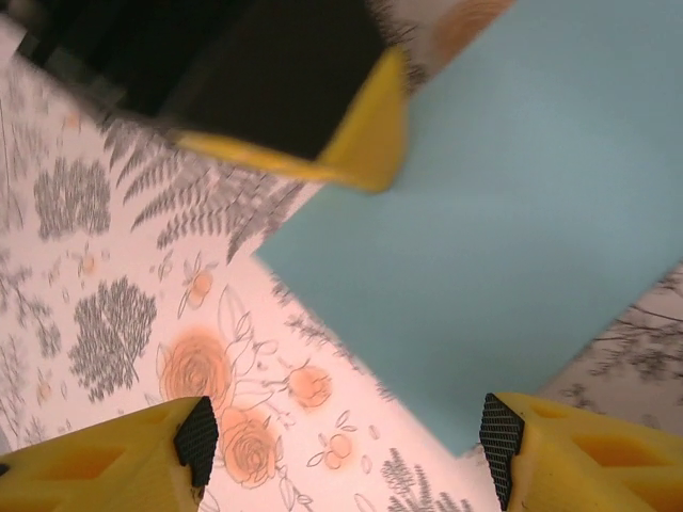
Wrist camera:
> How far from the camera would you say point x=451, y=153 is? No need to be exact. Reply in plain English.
Point x=451, y=153 sits 0.16 m from the camera.
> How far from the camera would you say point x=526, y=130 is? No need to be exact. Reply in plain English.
Point x=526, y=130 sits 0.16 m from the camera.
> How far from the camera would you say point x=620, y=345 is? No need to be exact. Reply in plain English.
Point x=620, y=345 sits 0.14 m from the camera.
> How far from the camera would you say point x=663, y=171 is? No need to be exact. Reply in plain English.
Point x=663, y=171 sits 0.14 m from the camera.
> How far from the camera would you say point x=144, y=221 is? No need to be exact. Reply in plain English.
Point x=144, y=221 sits 0.22 m from the camera.
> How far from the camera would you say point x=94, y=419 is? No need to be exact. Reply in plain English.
Point x=94, y=419 sits 0.21 m from the camera.
